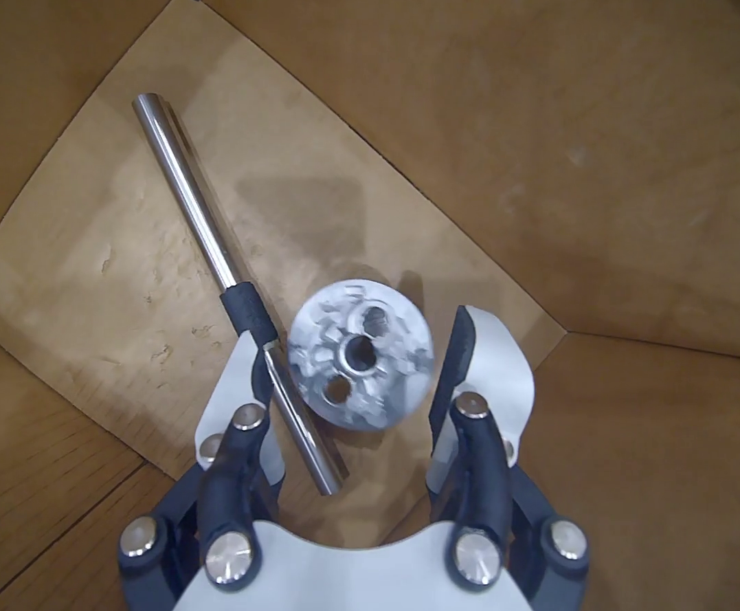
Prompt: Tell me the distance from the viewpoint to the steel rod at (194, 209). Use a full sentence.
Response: From where the picture was taken, the steel rod at (194, 209) is about 6.7 inches away.

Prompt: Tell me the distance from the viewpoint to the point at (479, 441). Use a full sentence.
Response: From where the picture was taken, the point at (479, 441) is about 2.9 inches away.

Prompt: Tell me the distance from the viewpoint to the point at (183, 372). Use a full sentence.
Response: From where the picture was taken, the point at (183, 372) is about 7.4 inches away.

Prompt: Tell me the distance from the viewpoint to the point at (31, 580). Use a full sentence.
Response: From where the picture was taken, the point at (31, 580) is about 4.0 inches away.

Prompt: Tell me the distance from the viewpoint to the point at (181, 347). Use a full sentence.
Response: From where the picture was taken, the point at (181, 347) is about 7.4 inches away.

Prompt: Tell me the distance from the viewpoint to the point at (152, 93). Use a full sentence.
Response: From where the picture was taken, the point at (152, 93) is about 6.5 inches away.

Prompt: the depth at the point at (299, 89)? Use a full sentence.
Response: The point at (299, 89) appears at a camera distance of 7.2 inches.

